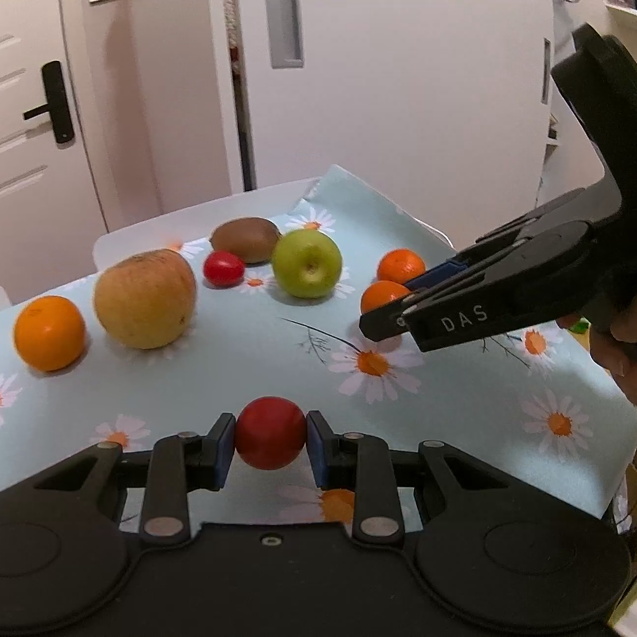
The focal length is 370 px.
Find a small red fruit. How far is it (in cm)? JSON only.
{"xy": [269, 432], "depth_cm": 13.9}
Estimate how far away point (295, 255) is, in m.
0.251
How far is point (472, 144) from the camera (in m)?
0.578
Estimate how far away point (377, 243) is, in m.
0.326
